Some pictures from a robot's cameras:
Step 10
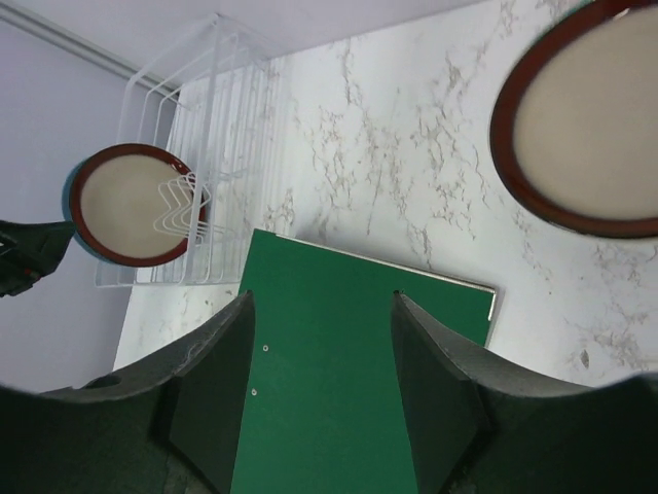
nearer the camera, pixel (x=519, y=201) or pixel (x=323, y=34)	pixel (x=519, y=201)
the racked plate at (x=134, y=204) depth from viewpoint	65.1 centimeters
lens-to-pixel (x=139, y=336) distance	80.3 centimeters
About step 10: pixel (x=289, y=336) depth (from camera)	45.1 centimeters
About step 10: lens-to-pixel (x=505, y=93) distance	35.8 centimeters
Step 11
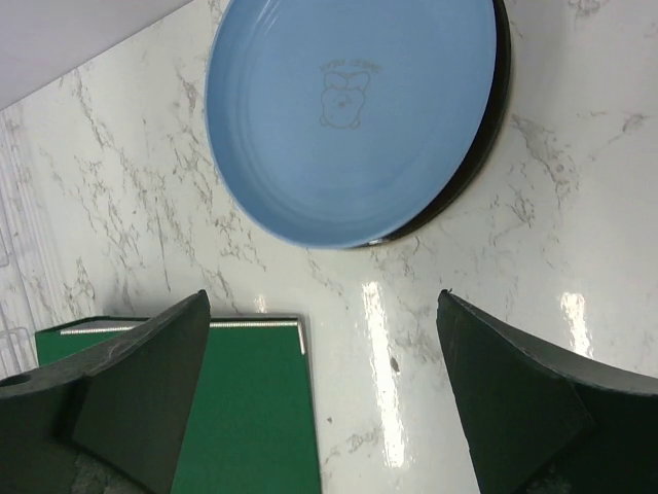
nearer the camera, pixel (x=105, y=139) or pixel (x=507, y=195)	pixel (x=507, y=195)
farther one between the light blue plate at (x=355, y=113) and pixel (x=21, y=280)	pixel (x=21, y=280)
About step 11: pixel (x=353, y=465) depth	33.1 centimeters
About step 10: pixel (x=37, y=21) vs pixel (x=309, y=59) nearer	pixel (x=309, y=59)
